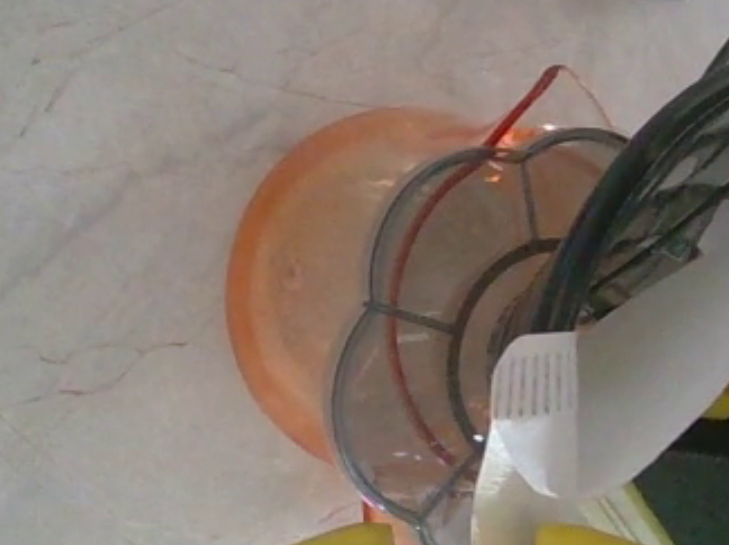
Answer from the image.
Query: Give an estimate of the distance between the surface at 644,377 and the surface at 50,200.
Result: Roughly 18.2 cm
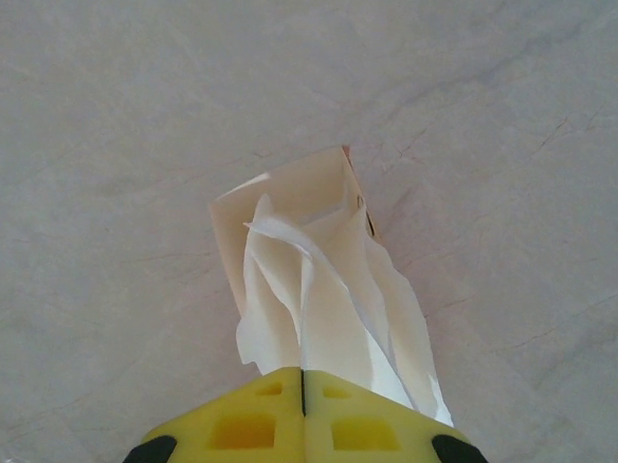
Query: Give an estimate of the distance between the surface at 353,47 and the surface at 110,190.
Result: Roughly 17.9 cm
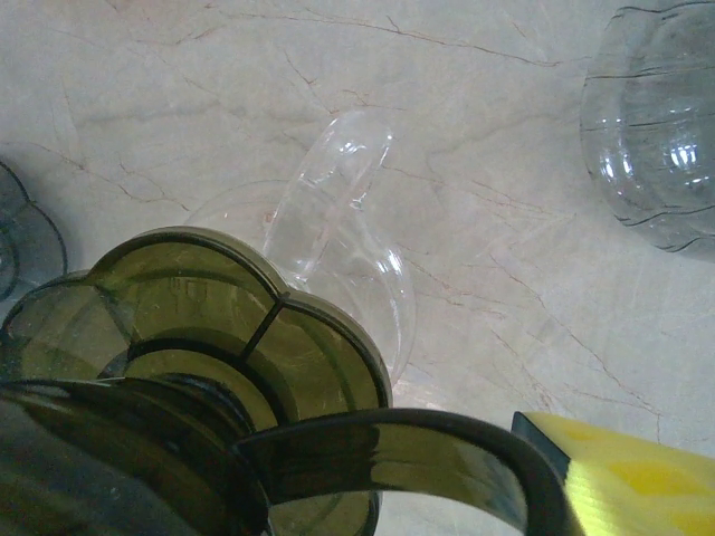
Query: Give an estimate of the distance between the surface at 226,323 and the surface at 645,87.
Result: Roughly 13.9 cm
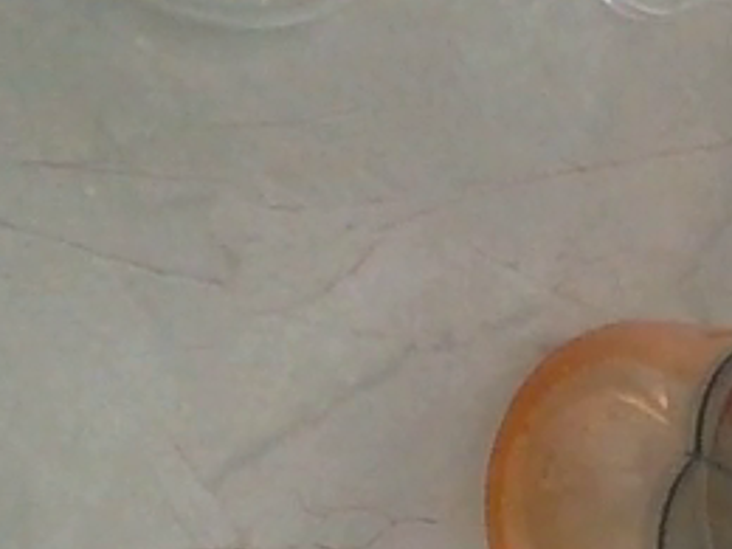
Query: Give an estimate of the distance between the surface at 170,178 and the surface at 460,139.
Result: Roughly 8.3 cm
